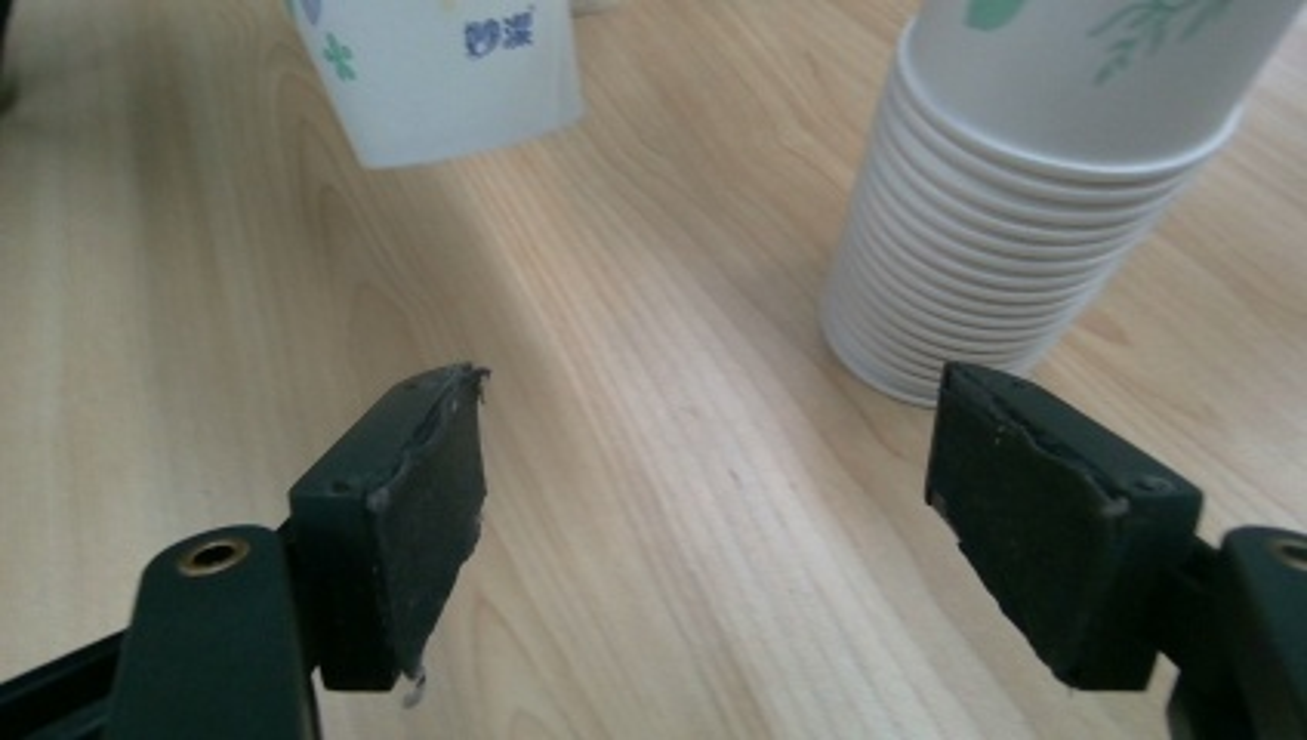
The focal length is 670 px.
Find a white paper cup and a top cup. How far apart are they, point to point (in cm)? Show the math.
White paper cup: at (448, 72), depth: about 12.9 cm
Top cup: at (1102, 84), depth: about 12.1 cm
Difference across the image: about 12.2 cm
Depth difference = 12.9 - 12.1 = 0.8 cm
Straight-line distance = sqrt(difference across the image^2 + depth difference^2) = sqrt(12.2^2 + 0.8^2) = 12.2 cm
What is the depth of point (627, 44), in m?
0.325
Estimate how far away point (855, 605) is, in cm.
18.0
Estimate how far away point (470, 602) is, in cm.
18.3
